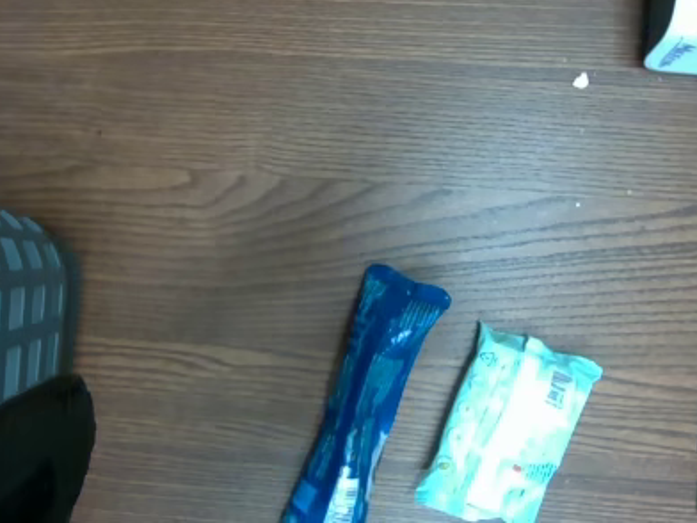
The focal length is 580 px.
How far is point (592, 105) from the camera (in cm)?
41.5
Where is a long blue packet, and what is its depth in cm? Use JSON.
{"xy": [404, 306], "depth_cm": 37.7}
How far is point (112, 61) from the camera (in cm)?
42.4
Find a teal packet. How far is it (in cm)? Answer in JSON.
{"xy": [525, 388], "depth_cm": 37.3}
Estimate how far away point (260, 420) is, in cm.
40.6
